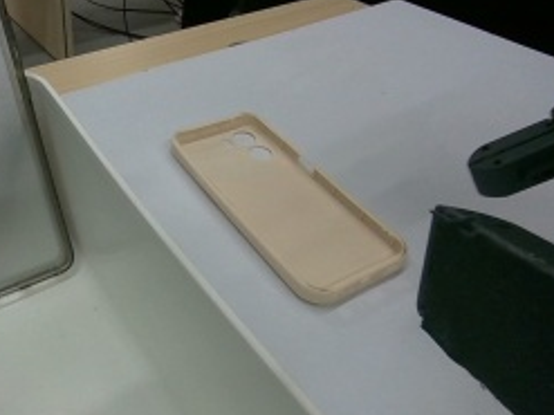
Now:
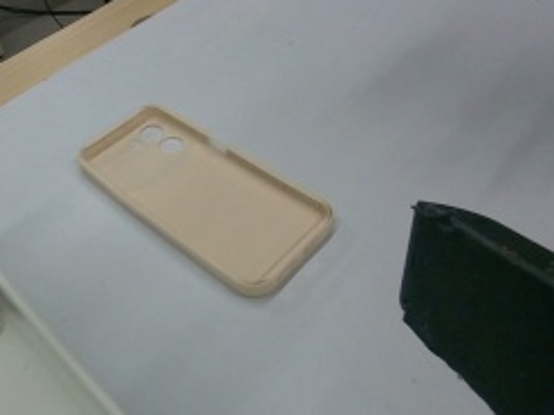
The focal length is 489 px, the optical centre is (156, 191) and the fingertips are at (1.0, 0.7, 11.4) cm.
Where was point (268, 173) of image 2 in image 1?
[350, 200]
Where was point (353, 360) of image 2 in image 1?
[405, 383]
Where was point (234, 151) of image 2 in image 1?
[321, 173]
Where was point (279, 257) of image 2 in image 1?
[346, 275]
